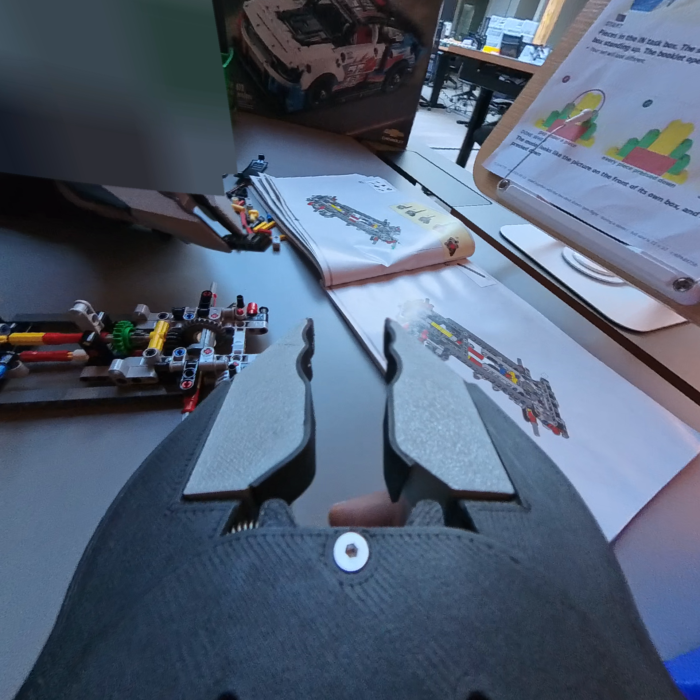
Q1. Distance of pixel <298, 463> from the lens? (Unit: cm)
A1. 7.0 centimetres

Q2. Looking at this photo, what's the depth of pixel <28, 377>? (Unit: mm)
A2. 181 millimetres

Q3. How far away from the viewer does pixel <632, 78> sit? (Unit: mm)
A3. 276 millimetres

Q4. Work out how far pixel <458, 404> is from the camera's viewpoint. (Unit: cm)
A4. 8.6 centimetres

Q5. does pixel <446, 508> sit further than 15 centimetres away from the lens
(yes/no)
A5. no

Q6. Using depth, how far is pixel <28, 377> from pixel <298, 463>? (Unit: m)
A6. 0.217 metres

